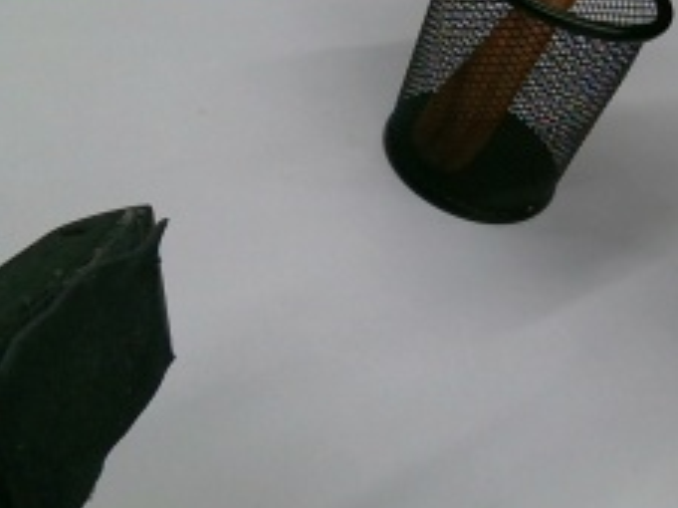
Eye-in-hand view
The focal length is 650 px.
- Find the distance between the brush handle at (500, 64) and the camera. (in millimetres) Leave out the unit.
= 216
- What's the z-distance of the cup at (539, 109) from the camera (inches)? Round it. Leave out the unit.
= 9
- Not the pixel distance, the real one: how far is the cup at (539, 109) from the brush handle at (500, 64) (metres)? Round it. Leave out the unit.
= 0.02
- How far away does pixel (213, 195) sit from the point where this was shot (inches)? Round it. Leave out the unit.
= 10
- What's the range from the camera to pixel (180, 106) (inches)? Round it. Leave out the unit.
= 11
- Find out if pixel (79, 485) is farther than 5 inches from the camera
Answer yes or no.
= no
